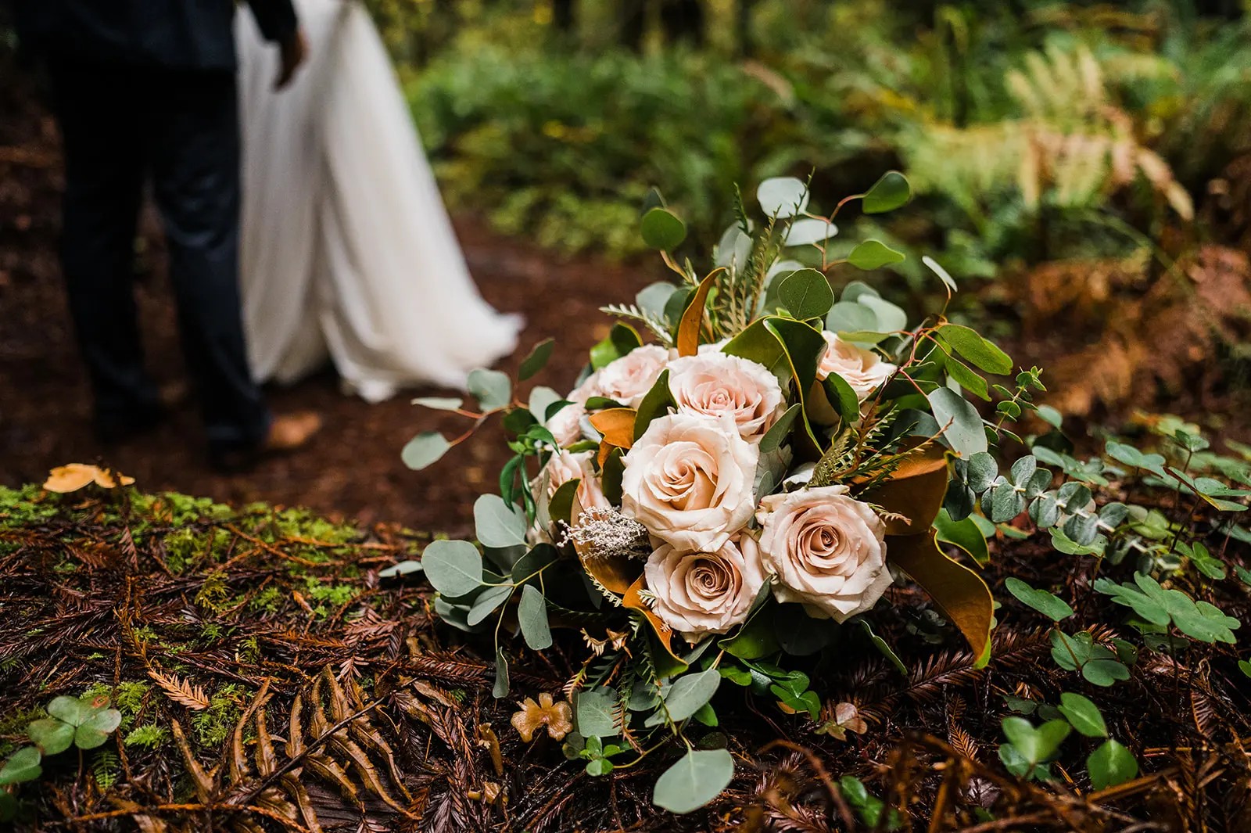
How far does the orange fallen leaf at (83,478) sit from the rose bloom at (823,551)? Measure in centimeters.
Around 69.7 cm, point to point.
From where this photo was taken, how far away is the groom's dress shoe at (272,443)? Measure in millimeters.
Close to 1707 mm.
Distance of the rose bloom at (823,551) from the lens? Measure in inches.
I'd say 23.7 in.
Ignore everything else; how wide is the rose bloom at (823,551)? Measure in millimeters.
Looks like 90 mm.
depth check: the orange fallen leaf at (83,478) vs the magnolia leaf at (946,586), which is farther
The orange fallen leaf, it's more distant.
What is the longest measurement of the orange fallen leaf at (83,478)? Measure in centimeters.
Around 8.5 cm, longest side.
